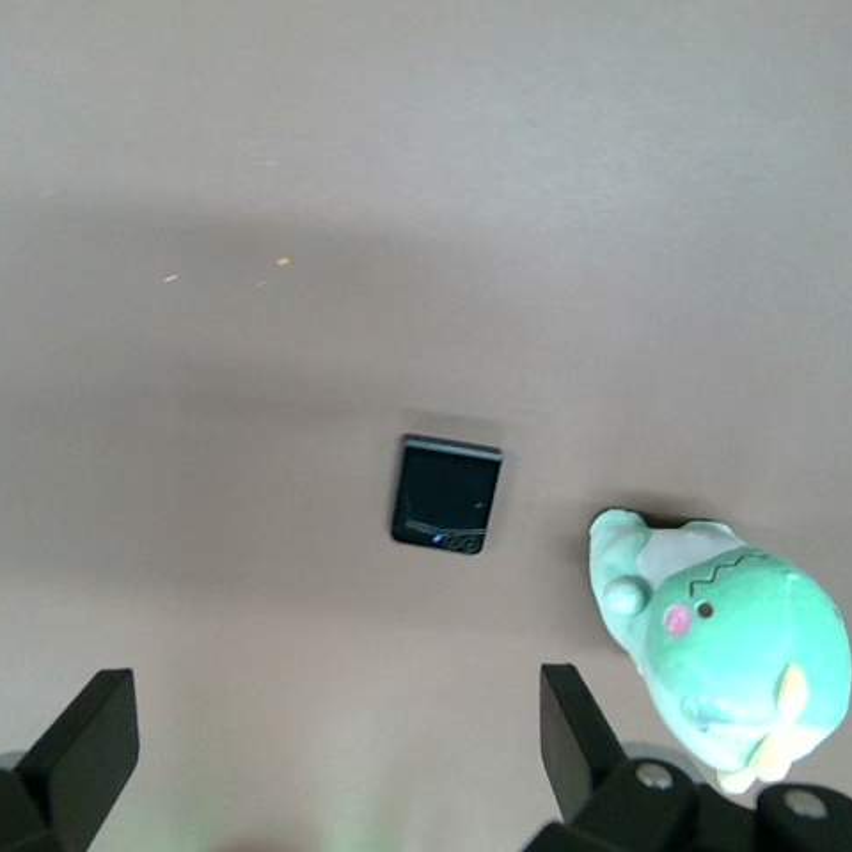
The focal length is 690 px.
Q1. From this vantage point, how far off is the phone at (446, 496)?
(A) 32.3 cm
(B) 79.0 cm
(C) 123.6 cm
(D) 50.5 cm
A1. D

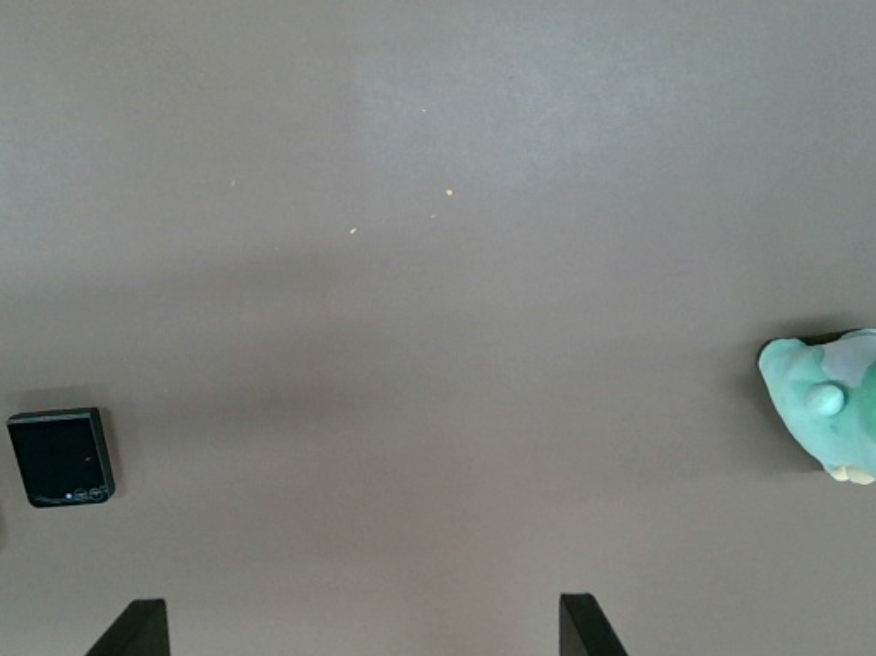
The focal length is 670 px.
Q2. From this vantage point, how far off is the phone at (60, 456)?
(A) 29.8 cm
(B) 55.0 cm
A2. B

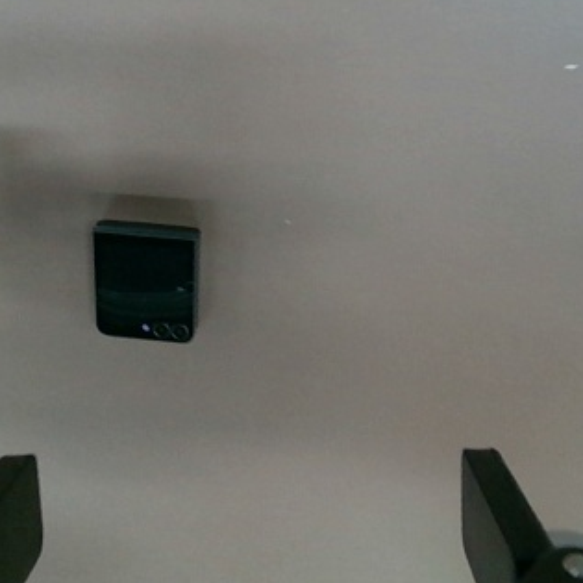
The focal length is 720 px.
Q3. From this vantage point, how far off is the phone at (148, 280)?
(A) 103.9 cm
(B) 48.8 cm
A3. B

